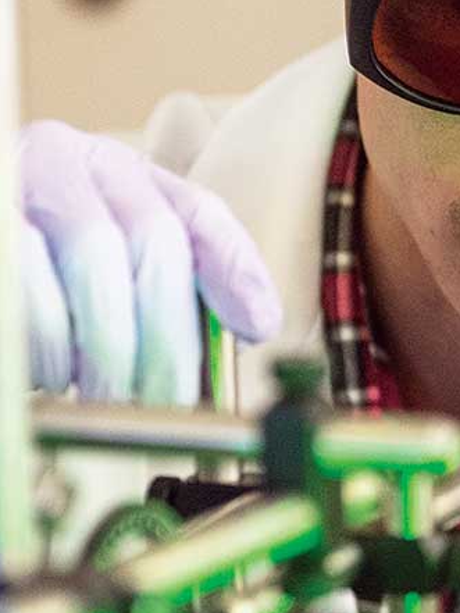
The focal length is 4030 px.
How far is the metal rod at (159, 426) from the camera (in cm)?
94.8
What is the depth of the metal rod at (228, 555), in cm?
90.7
